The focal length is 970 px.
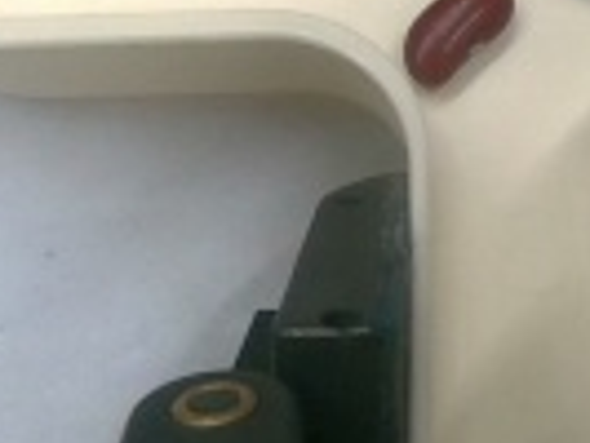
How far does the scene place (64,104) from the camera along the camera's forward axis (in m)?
0.127

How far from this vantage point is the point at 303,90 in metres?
0.108

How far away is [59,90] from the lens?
114mm

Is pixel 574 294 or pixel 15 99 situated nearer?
pixel 574 294

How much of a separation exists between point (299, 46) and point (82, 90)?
0.029 meters

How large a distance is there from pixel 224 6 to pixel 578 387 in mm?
60

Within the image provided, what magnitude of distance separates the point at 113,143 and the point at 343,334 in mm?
60

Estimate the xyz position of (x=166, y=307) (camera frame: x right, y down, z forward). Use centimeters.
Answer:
(-1.5, 1.0, 11.8)

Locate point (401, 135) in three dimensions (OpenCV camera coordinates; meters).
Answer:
(0.011, -0.009, 0.100)

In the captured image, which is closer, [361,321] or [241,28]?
[361,321]

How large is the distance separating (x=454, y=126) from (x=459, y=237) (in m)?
0.013

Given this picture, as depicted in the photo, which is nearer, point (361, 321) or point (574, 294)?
point (361, 321)

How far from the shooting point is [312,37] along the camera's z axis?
96 millimetres

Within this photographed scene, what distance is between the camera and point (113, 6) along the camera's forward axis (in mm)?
120

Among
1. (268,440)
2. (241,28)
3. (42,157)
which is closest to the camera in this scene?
(268,440)

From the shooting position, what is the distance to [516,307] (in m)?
0.101

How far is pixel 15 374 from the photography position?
120 mm

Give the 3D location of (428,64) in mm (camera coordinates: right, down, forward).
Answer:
(15, -17, 108)

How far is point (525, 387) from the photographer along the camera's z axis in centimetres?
9.8

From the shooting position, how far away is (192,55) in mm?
101

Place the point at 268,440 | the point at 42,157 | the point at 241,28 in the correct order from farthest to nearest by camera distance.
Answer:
the point at 42,157, the point at 241,28, the point at 268,440

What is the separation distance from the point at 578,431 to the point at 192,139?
59mm
